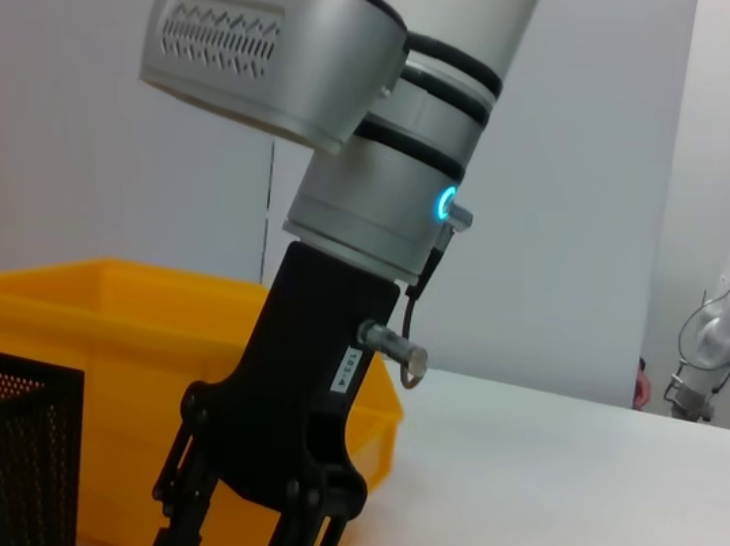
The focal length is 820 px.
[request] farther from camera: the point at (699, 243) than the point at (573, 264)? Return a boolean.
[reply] true
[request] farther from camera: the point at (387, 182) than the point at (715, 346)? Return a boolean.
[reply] false
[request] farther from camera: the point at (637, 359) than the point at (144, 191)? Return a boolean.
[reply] true
